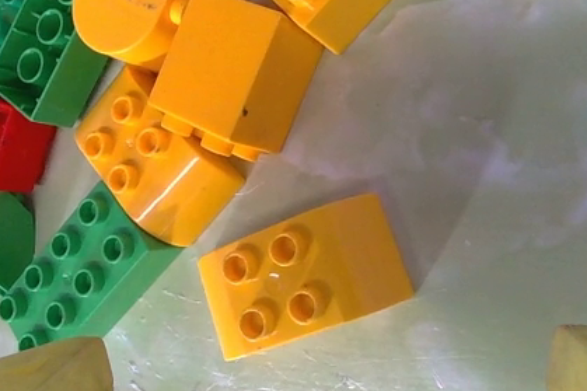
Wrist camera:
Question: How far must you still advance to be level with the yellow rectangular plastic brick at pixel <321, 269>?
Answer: 5.1 centimeters

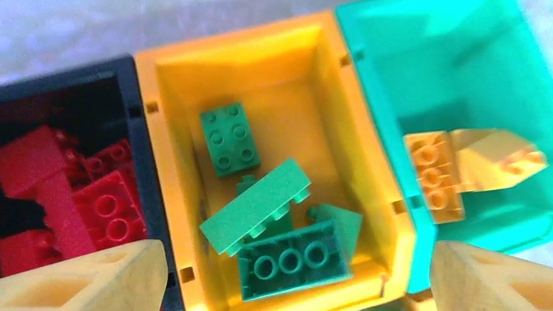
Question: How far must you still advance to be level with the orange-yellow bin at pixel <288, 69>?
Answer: 18.1 centimeters

